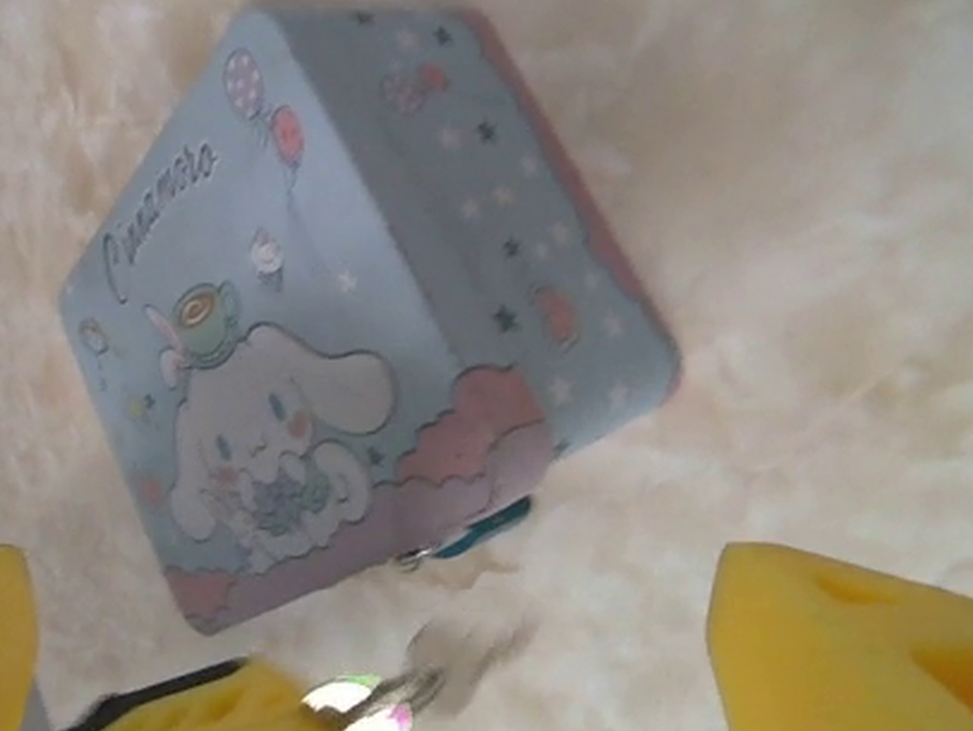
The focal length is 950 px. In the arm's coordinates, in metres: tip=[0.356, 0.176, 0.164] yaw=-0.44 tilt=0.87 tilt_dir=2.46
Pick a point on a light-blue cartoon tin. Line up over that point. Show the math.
Light-blue cartoon tin: at (343, 346)
Spot straight below the gripper: (941, 276)
Offset right in the picture ≈ -0.098 m
Offset up in the picture ≈ -0.024 m
Picture right, in the arm's axes = (cos(yaw), sin(yaw)) = (cos(-0.44), sin(-0.44)) = (0.905, -0.426)
Picture up, in the arm's axes = (-sin(yaw), cos(yaw)) = (0.426, 0.905)
Move = offset right × picture right + offset up × picture up = -0.098 × (0.905, -0.426) + (-0.024) × (0.426, 0.905) = (-0.099, 0.020) m
Target = tip + move = (0.356, 0.176) + (-0.099, 0.020) = (0.257, 0.196) m
Length of the move = √((-0.099)² + 0.020²) = 0.101 m
Lined up before moving (within 0.02 m)? 0.101 ≥ 0.02, so no
